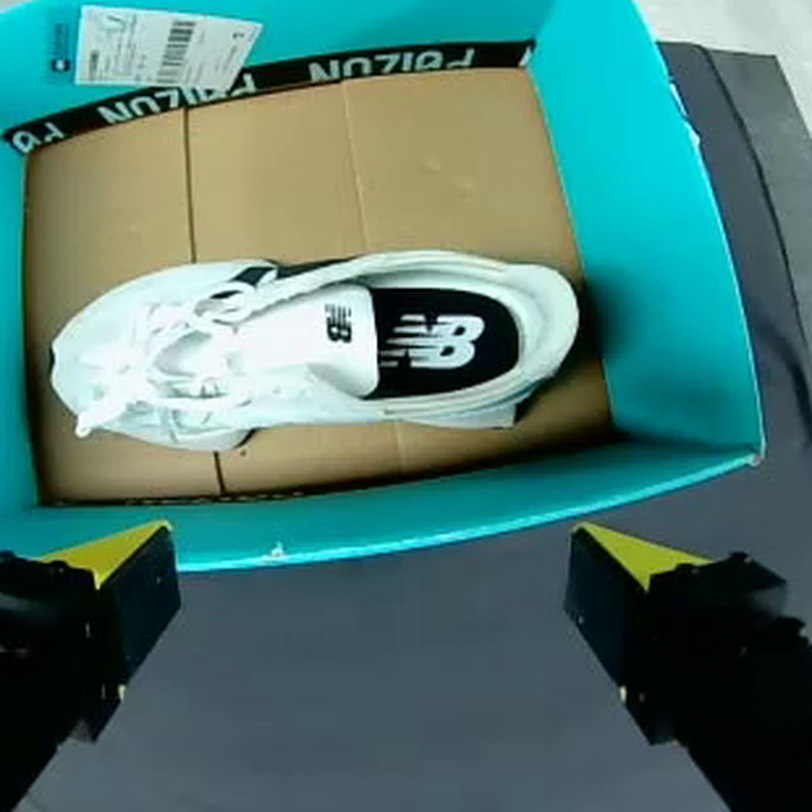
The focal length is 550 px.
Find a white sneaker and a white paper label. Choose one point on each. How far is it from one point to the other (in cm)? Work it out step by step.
White sneaker: pixel (192, 354), depth ≈ 25.7 cm
White paper label: pixel (129, 43), depth ≈ 27.2 cm
Gap across the image ≈ 19.2 cm
Depth gap = 27.2 - 25.7 = 1.5 cm
Straight-line distance = sqrt(gap across the image^2 + depth gap^2) = sqrt(19.2^2 + 1.5^2) = 19.3 cm
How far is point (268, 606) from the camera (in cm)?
32.1
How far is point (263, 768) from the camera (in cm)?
30.1
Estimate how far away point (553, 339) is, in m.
0.23
